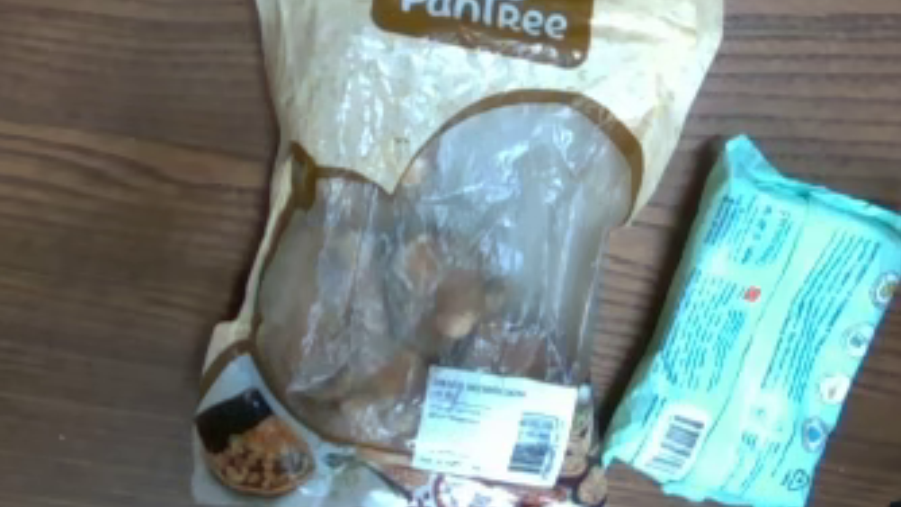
which way would the teal packet @ x=799, y=252 have to go, left or right, to be in the middle of the frame horizontally?
Left.
How should the beige Pantree snack pouch @ x=492, y=17 be displaced, using the camera's left/right, up/down and forward/back directions, so that it sits where the teal packet @ x=799, y=252 is? No need to be exact.
4 in right / 3 in down / 0 in forward.
Does the teal packet @ x=799, y=252 measure narrower than 1 in?
Nope.
